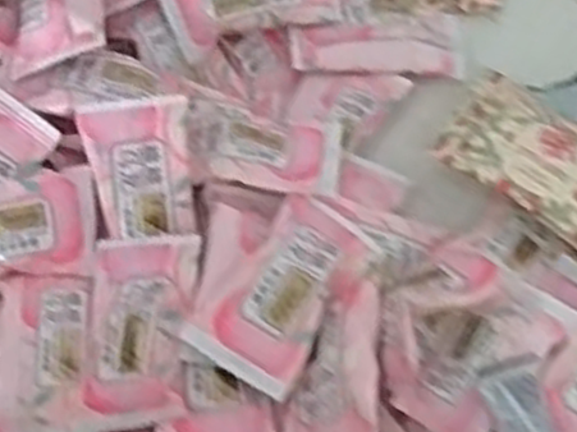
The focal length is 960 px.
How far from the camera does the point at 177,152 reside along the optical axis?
0.346 m

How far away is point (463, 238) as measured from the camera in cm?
37.0

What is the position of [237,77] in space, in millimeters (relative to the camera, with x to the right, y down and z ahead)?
(-22, -59, 407)

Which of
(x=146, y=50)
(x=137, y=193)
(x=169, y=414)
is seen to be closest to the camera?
(x=169, y=414)

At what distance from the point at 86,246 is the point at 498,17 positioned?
0.690ft

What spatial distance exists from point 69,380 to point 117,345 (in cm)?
2.3

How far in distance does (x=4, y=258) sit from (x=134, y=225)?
0.048 meters

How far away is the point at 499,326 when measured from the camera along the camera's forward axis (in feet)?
1.104

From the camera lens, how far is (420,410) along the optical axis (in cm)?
32.6

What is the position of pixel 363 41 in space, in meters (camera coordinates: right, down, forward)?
(0.031, -0.073, 0.402)

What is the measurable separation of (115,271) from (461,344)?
0.413ft

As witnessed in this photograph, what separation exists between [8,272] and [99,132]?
0.200 feet

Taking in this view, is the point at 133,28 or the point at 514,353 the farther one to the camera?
the point at 133,28

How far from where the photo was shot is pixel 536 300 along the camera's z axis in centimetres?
34.8

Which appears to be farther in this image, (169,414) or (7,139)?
(7,139)

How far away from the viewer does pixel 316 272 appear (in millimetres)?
329

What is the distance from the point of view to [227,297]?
32.5 cm

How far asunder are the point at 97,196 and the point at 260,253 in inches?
2.53

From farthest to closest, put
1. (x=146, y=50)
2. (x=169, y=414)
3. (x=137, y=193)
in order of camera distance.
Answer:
(x=146, y=50) > (x=137, y=193) > (x=169, y=414)

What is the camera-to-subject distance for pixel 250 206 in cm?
36.1

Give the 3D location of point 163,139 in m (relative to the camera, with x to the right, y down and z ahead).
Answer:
(-0.046, -0.028, 0.346)

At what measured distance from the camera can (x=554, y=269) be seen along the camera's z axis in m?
0.365

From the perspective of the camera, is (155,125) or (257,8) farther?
(257,8)
